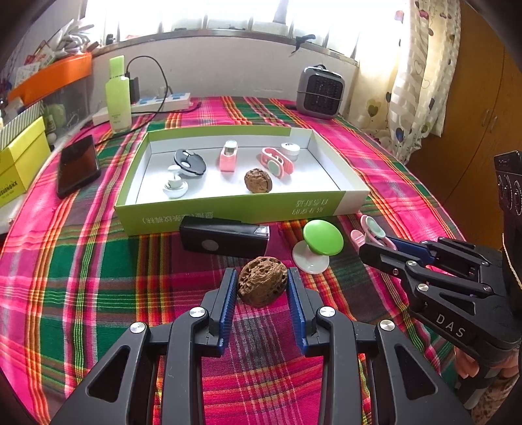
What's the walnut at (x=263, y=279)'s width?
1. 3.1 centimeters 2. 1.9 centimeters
1
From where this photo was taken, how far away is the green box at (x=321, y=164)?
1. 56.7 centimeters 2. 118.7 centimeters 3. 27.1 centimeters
3
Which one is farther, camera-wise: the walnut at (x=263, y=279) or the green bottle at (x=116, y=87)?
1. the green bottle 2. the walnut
1
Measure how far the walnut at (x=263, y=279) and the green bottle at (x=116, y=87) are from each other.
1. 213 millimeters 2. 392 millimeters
2
